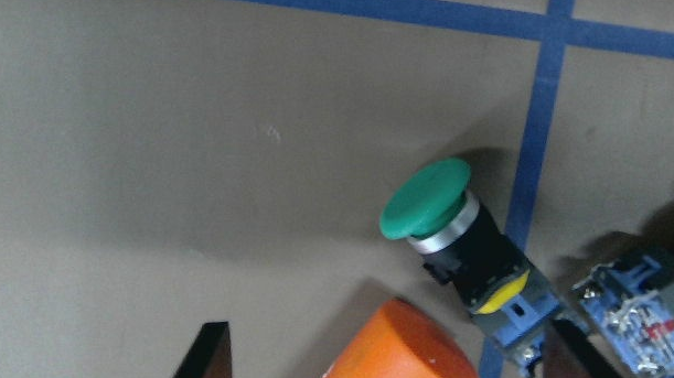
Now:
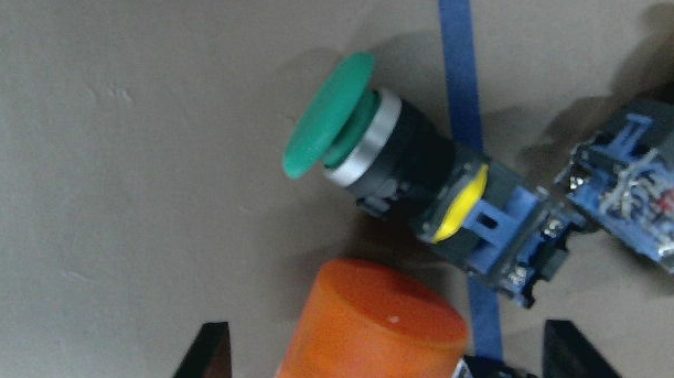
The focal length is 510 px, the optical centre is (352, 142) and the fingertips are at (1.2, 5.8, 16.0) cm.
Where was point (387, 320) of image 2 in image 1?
[426, 359]
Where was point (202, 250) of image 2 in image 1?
[294, 262]
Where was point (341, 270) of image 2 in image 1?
[398, 309]
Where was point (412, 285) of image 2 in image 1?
[448, 338]
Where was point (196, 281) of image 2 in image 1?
[282, 284]
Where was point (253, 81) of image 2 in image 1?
[370, 150]
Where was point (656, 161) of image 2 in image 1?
[655, 300]
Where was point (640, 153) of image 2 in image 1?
[645, 289]
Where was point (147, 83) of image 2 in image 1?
[296, 132]
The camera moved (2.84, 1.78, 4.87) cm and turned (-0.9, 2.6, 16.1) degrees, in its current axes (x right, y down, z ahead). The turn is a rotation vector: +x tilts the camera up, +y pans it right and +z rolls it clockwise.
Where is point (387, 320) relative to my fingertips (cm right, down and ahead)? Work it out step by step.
Match in image 1: (426, 359)
Lens distortion: small
With the camera's turn undone = (426, 359) rotated by (0.9, -2.6, -16.1) degrees = (458, 323)
Parallax in x = 458 − 387 = 71 px
Pixels from centre = 458 − 352 = 106 px
Depth = (focal length × move right − pixels from centre × move ahead) ÷ parallax = (510 × 2.84 − 106 × 4.87) ÷ 71 = (1448.4 − 516.22) ÷ 71 = 932.18 ÷ 71 = 13.1 cm
Right of the camera = (x − centre x) × depth ÷ focal length = (387 − 352) × 13.1 ÷ 510 = 0.9 cm
Down from the camera = (y − centre y) × depth ÷ focal length = (320 − 142) × 13.1 ÷ 510 = 4.6 cm
From the fingertips = (right, down, depth) − fingertips = (0.9, 4.6, 13.1) − (1.2, 5.8, 16.0) = (-0.3, -1.2, -2.9) cm
If I closed now, would that point be between the fingertips? maybe
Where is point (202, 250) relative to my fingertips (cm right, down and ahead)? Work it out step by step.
Match in image 1: (294, 262)
Lens distortion: small
With the camera's turn undone = (294, 262) rotated by (0.9, -2.6, -16.1) degrees = (306, 269)
Parallax in x = 306 − 202 = 104 px
Pixels from centre = 306 − 352 = -46 px
Depth = (focal length × move right − pixels from centre × move ahead) ÷ parallax = (510 × 2.84 − (-46) × 4.87) ÷ 104 = (1448.4 − (-224.02)) ÷ 104 = 1672.42 ÷ 104 = 16.1 cm
Right of the camera = (x − centre x) × depth ÷ focal length = (202 − 352) × 16.1 ÷ 510 = -4.7 cm
Down from the camera = (y − centre y) × depth ÷ focal length = (250 − 142) × 16.1 ÷ 510 = 3.4 cm
From the fingertips = (right, down, depth) − fingertips = (-4.7, 3.4, 16.1) − (1.2, 5.8, 16.0) = (-5.9, -2.4, 0.1) cm
If I closed now, would that point be between the fingertips? no
